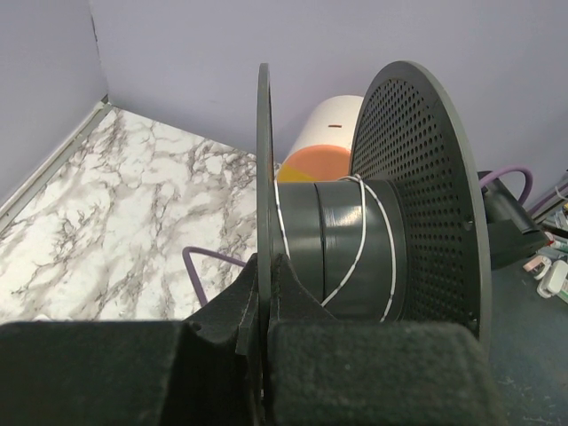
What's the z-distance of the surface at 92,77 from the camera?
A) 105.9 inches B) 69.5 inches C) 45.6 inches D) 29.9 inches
D
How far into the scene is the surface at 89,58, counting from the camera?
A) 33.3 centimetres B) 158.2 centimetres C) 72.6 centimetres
C
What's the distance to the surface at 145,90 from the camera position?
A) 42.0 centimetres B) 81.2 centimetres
B
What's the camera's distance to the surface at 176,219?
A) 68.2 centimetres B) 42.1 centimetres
A
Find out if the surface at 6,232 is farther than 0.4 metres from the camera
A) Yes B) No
A
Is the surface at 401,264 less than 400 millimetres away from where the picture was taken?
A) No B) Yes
B
